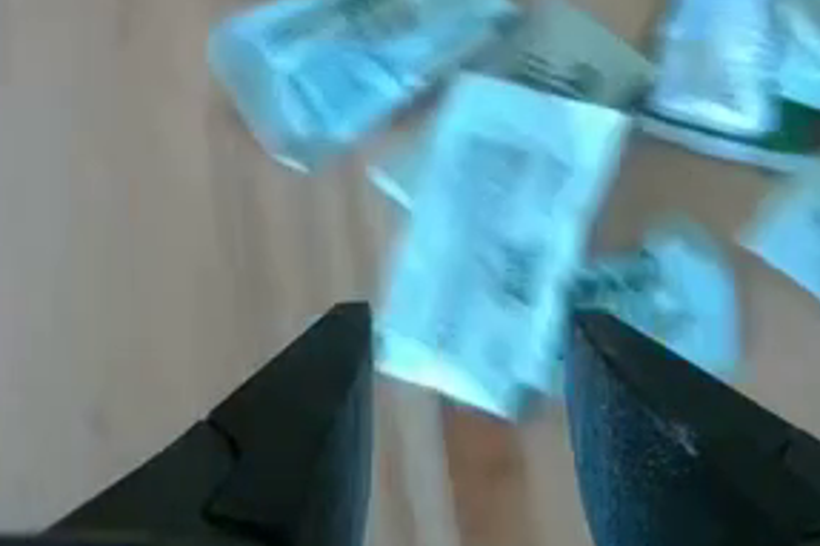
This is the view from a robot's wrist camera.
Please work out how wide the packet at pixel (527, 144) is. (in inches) roughly 1.3 inches
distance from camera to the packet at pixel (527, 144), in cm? roughly 18.2 centimetres
